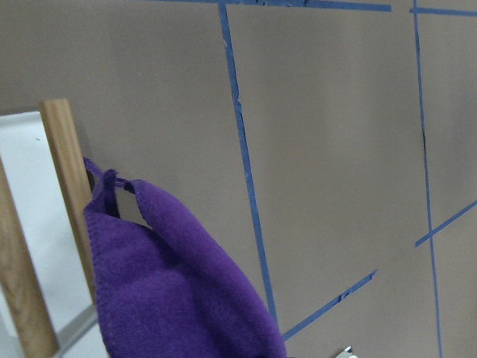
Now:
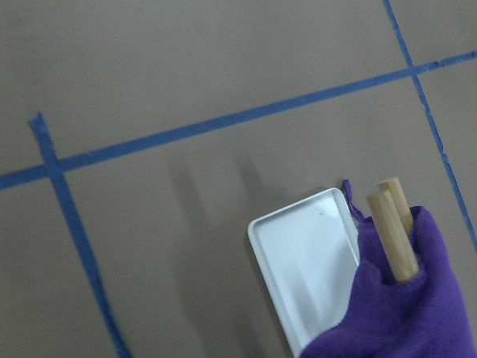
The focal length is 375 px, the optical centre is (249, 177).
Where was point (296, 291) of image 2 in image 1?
out of view
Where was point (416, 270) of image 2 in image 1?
moved
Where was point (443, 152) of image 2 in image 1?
[237, 100]
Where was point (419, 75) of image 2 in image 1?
[228, 5]
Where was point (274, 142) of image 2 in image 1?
out of view
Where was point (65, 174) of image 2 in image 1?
out of view
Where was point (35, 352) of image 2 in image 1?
out of view
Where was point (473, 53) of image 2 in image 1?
[306, 2]
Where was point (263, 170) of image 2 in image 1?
out of view
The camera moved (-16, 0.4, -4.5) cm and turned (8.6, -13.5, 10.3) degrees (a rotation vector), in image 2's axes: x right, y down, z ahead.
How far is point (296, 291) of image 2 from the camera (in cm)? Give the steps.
In image 1: out of view, so can't triangulate
Depth ≈ 33.9 cm
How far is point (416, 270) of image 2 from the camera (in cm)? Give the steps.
In image 1: it moved, so can't triangulate
Depth ≈ 23.0 cm
